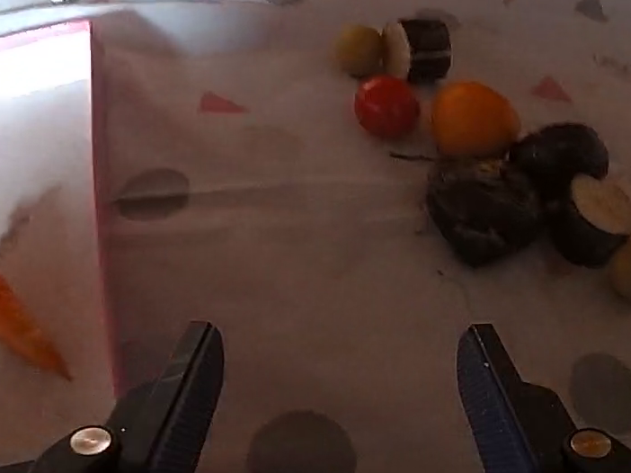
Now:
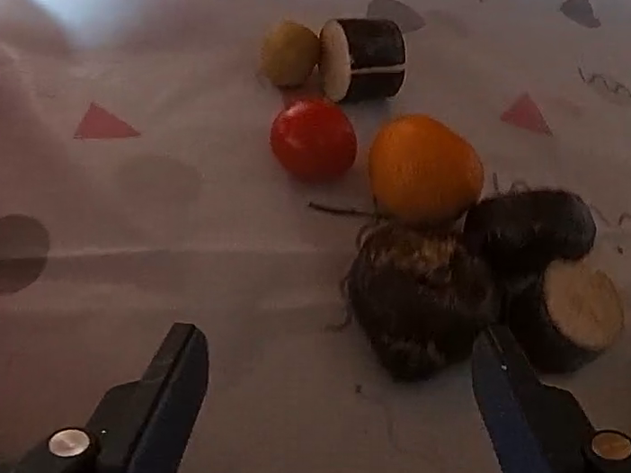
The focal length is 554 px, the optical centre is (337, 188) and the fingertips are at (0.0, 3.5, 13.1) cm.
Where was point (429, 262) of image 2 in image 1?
[486, 172]
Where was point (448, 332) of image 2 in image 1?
[504, 223]
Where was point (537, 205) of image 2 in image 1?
[561, 133]
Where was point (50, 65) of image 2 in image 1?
[162, 64]
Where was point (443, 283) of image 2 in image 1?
[497, 186]
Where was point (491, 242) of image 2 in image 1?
[529, 161]
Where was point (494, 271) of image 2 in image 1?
[533, 182]
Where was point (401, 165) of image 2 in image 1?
[456, 117]
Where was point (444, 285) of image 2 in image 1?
[498, 187]
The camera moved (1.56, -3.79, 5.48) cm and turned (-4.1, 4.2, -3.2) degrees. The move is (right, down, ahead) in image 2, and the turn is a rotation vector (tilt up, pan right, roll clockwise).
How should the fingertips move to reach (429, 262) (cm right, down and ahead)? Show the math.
Match in image 1: (486, 172)
Lens distortion: small
Corrected for the turn = (486, 172) rotated by (4.1, -4.2, 3.2) degrees = (445, 140)
Shift in y = 140 - 262 = -122 px
Pixels from centre = 140 - 188 = -48 px
Depth = (focal length * move down - pixels from centre * move ahead) / shift = (554 * (-3.79) - (-48) * 5.48) / (-122) = (-2099.66 - (-263.04)) / (-122) = -1836.62 / (-122) = 15.1 cm
Right of the camera = (x - centre x) * depth / focal length = (429 - 337) * 15.1 / 554 = 2.5 cm
Down from the camera = (y - centre y) * depth / focal length = (262 - 188) * 15.1 / 554 = 2.0 cm
From the fingertips = (right, down, depth) - fingertips = (2.5, 2.0, 15.1) - (0.0, 3.5, 13.1) = (2.5, -1.5, 2.0) cm
Between the fingers? no
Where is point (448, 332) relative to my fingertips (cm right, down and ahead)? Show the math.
Match in image 1: (504, 223)
Lens distortion: small
Corrected for the turn = (504, 223) rotated by (4.1, -4.2, 3.2) degrees = (459, 191)
Shift in y = 191 - 332 = -141 px
Pixels from centre = 191 - 188 = 3 px
Depth = (focal length * move down - pixels from centre * move ahead) / shift = (554 * (-3.79) - 3 * 5.48) / (-141) = (-2099.66 - 16.44) / (-141) = -2116.1 / (-141) = 15.0 cm
Right of the camera: about 3.2 cm
Down from the camera: about 4.1 cm
From the fingertips = (right, down, depth) - fingertips = (3.2, 4.1, 15.0) - (0.0, 3.5, 13.1) = (3.2, 0.6, 1.9) cm
Between the fingers? no
